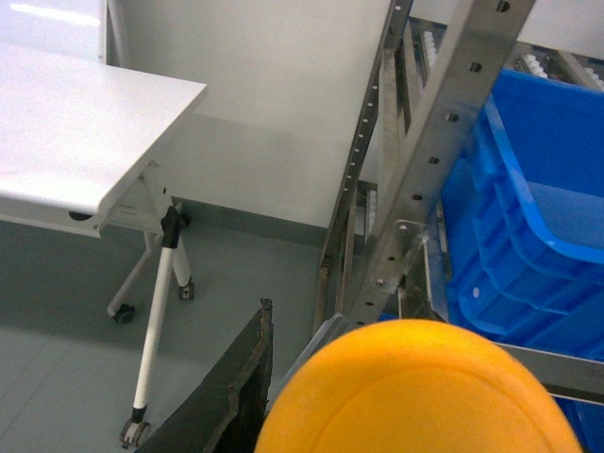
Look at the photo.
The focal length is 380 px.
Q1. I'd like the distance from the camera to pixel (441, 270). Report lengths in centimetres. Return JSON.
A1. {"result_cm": 44.4}

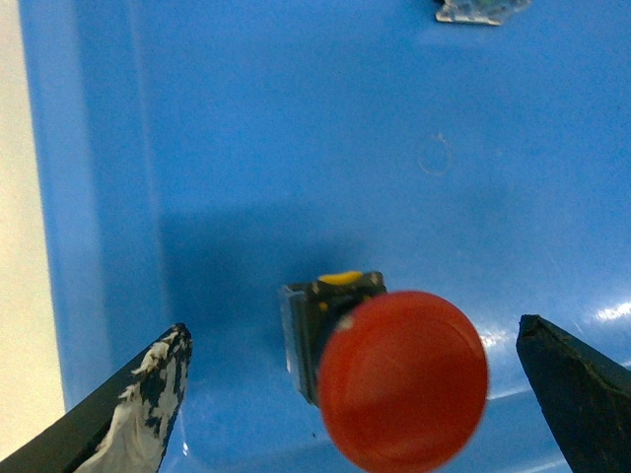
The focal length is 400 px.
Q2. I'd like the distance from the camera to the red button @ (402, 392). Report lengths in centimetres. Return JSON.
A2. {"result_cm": 7.7}

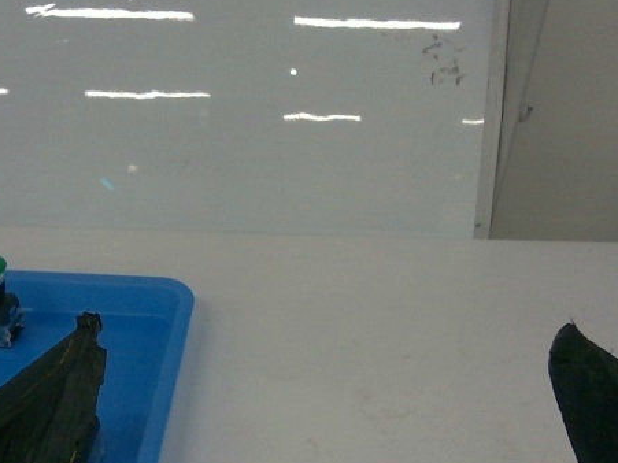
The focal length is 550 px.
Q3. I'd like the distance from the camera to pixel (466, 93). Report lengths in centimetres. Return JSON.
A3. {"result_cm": 66.1}

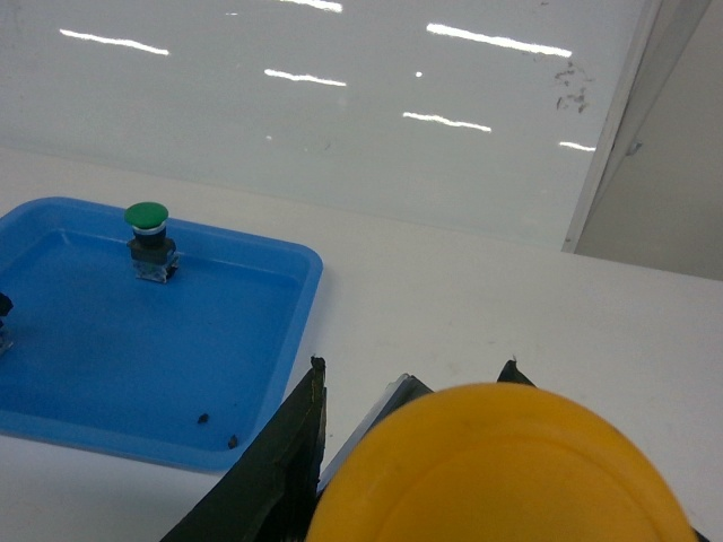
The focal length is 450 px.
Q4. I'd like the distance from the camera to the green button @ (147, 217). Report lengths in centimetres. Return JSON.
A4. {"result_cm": 41.4}

